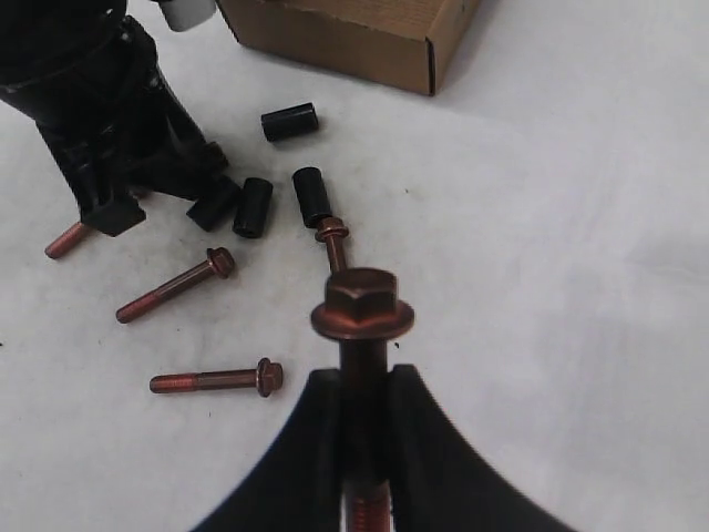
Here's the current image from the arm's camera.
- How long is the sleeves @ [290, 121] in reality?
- 3.2 cm
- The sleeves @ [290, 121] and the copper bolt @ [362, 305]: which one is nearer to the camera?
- the copper bolt
